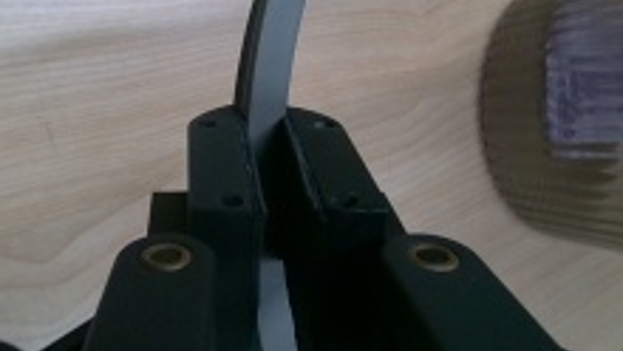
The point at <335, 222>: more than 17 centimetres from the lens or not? no
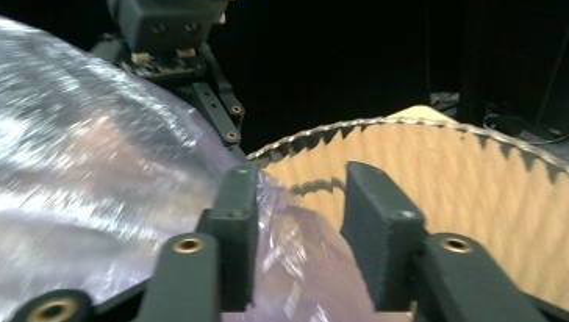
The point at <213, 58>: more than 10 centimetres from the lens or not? yes
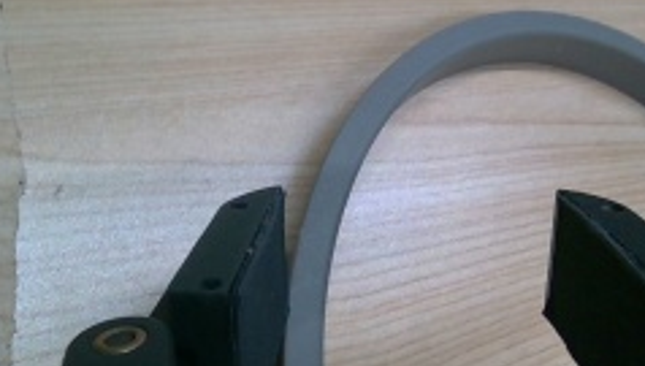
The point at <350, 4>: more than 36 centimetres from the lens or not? no
